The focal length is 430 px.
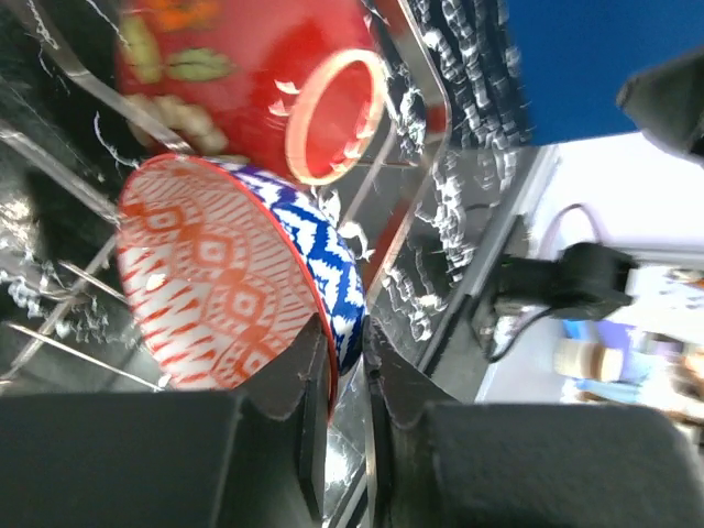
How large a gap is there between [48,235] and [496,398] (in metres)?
0.590

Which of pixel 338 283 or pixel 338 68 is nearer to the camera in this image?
pixel 338 283

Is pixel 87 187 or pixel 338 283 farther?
pixel 87 187

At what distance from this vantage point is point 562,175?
2.498ft

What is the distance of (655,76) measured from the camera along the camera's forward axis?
217 millimetres

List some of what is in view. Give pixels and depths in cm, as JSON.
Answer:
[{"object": "blue-and-white patterned bowl", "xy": [237, 276], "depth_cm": 17.6}]

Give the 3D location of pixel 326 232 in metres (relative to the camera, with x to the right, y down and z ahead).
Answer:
(-0.008, -0.011, 0.132)

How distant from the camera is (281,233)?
11.9 cm

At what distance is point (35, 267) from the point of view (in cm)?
19.7

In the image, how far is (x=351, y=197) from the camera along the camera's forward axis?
0.356 meters

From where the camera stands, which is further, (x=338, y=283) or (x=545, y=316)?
(x=545, y=316)

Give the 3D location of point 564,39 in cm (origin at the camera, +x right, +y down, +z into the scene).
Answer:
(26.4, -28.6, 52.9)

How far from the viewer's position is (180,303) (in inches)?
7.24

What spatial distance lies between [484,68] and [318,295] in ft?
1.619

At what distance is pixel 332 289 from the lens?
0.124 meters

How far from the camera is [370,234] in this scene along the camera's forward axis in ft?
1.241

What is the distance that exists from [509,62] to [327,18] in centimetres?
49.7

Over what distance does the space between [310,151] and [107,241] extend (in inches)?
4.85
